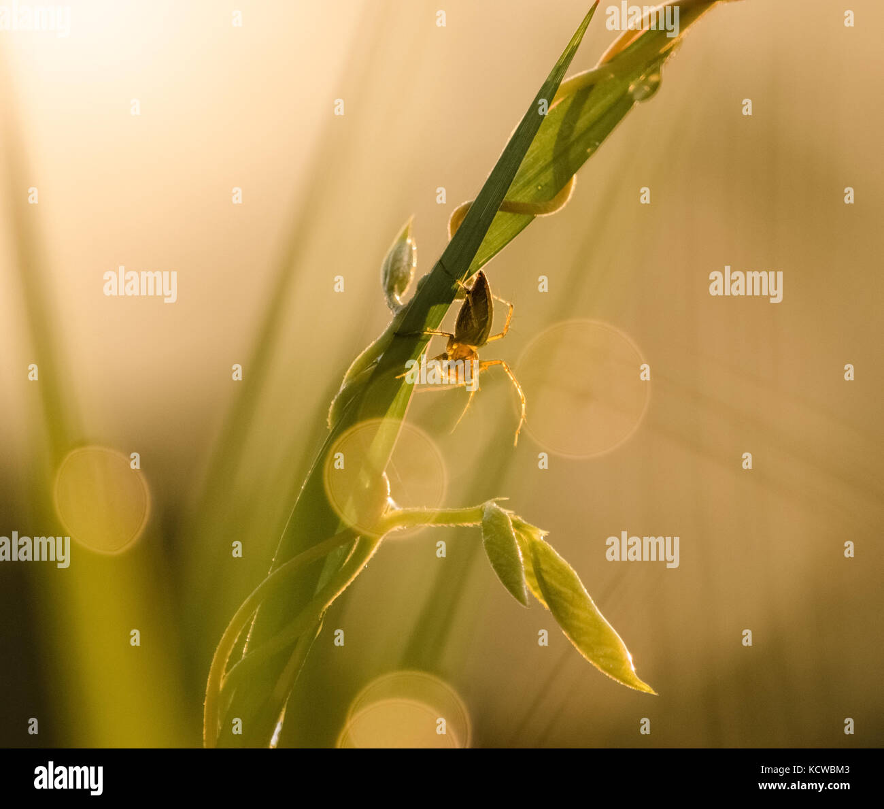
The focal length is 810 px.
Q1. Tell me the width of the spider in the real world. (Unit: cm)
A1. approx. 0.9 cm

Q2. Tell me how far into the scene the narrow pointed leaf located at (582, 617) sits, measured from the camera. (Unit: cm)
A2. approx. 5.3 cm

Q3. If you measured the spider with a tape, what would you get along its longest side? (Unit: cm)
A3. approx. 1.4 cm

